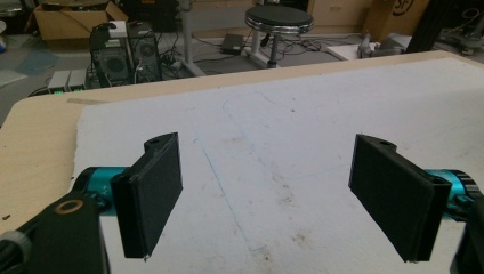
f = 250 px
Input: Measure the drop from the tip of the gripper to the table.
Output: 11.9 centimeters
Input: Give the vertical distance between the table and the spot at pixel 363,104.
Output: 0.0 centimeters
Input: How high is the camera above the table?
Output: 19.4 centimeters
